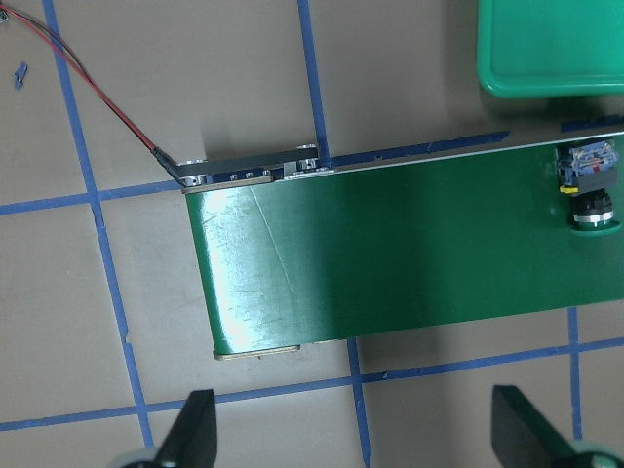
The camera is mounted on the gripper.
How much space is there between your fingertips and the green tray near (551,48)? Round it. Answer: about 0.42 meters
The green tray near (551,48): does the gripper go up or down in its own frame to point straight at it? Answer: up
